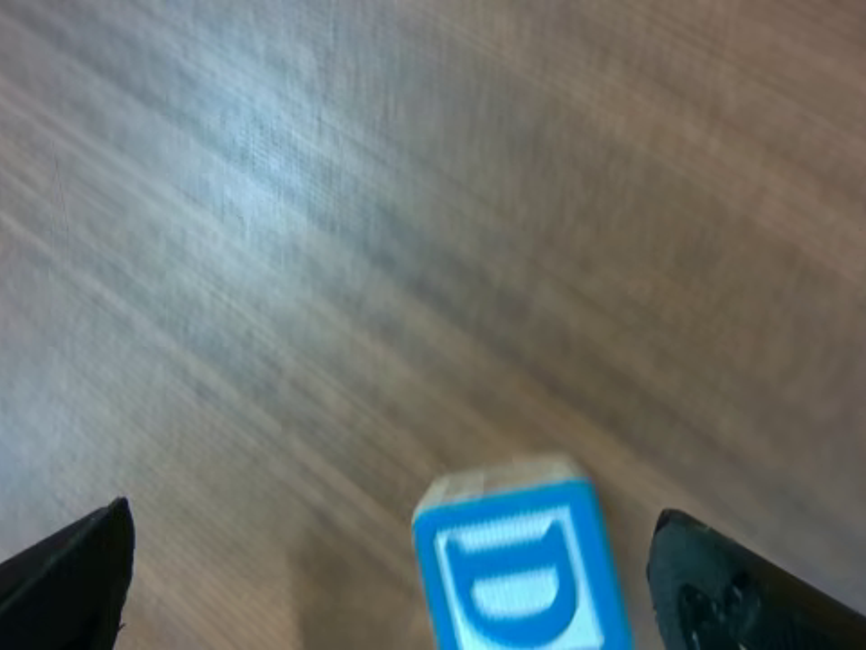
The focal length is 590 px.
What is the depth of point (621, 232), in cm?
12.7
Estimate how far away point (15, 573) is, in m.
0.069
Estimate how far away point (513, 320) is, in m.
0.129
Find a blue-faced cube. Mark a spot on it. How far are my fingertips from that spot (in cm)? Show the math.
Where the fingertips would meet: at (390, 538), depth ≈ 9.5 cm
Blue-faced cube: at (518, 576), depth ≈ 10.9 cm
Ahead = object depth - fingertip depth = 10.9 - 9.5 = 1.4 cm
Right of the fingertips ≈ 2.4 cm
Down from the fingertips ≈ 1.3 cm
Straight-line distance = √(ahead² + right² + down²) = √(1.4² + 2.4² + 1.3²) = 3.1 cm
